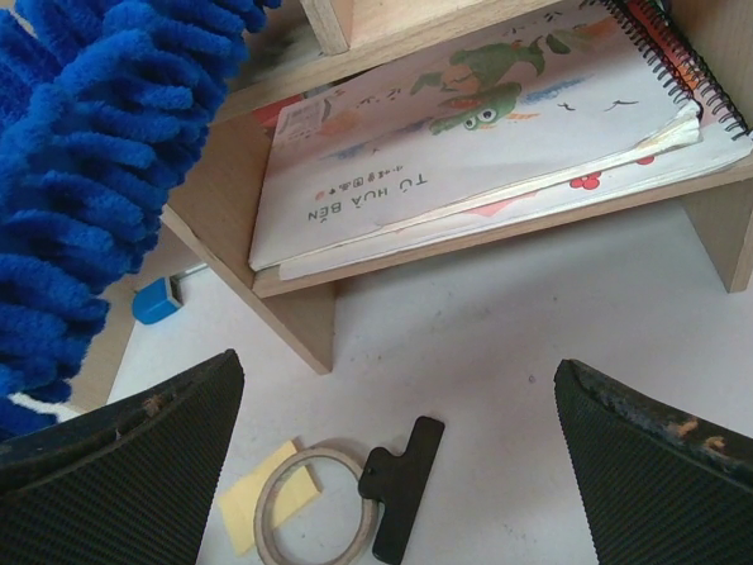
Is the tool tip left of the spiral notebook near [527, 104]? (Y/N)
Y
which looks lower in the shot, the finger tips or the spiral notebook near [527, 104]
the finger tips
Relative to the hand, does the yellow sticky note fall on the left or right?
left
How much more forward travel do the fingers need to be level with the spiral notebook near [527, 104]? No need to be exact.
approx. 23 centimetres
